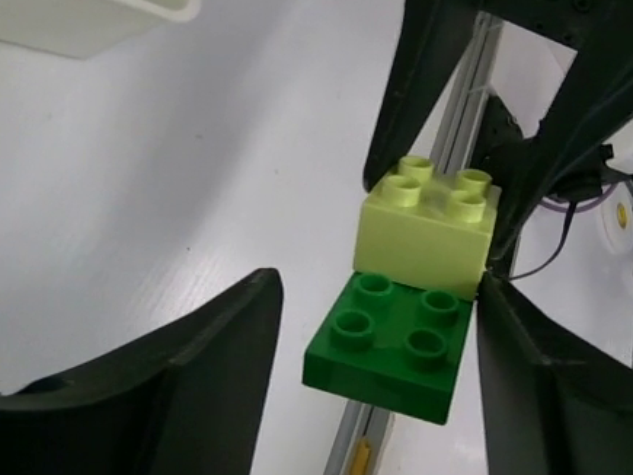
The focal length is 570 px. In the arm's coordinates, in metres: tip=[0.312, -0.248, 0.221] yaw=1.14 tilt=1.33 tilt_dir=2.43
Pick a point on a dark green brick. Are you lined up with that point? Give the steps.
Dark green brick: pixel (395, 362)
Going straight down, the gripper lands at: (368, 286)
Error right in the picture: about -0.014 m (measured parallel to the ground, though from here the point appears right of the landing spot)
Error up in the picture: about -0.022 m
Picture right, in the arm's axes = (cos(yaw), sin(yaw)) = (cos(1.14), sin(1.14)) = (0.418, 0.909)
Picture up, in the arm's axes = (-sin(yaw), cos(yaw)) = (-0.909, 0.418)
Move = error right * picture right + error up * picture up = -0.014 * (0.418, 0.909) + (-0.022) * (-0.909, 0.418) = (0.014, -0.022) m
Goal = tip + move = (0.312, -0.248) + (0.014, -0.022) = (0.326, -0.270) m
Distance to move = sqrt(0.014^2 + (-0.022)^2) = 0.026 m
Lined up (within 0.02 m)? 0.026 >= 0.02, so no
